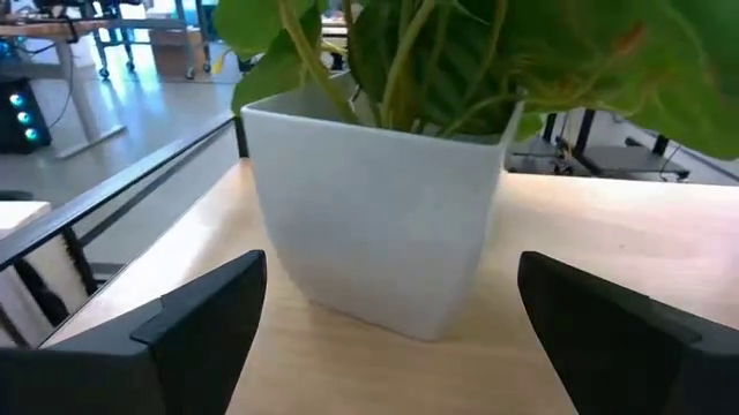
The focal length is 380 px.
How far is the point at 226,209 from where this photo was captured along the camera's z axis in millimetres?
187

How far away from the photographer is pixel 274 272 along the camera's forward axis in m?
0.14

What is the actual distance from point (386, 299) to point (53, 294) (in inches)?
7.70

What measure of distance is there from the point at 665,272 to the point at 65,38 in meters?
3.31

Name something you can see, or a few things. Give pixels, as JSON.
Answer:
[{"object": "white pot", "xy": [370, 213]}]

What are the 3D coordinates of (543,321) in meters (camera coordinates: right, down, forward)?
(0.044, 0.029, 0.095)

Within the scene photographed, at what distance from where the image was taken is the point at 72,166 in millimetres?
2471

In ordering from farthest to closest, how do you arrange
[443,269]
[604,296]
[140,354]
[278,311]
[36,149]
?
1. [36,149]
2. [278,311]
3. [443,269]
4. [604,296]
5. [140,354]

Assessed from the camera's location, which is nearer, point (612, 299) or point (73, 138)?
point (612, 299)

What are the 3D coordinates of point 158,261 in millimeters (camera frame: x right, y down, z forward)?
(-84, 22, 150)

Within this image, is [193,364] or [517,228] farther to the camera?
[517,228]

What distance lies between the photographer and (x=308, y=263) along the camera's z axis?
0.12 meters

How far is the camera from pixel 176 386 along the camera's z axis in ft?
0.21

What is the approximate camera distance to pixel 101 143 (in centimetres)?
282.6

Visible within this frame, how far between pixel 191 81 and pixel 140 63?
614 mm

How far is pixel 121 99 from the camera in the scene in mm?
3784

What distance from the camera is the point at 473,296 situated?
0.13 meters

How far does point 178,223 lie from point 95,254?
1.93 m
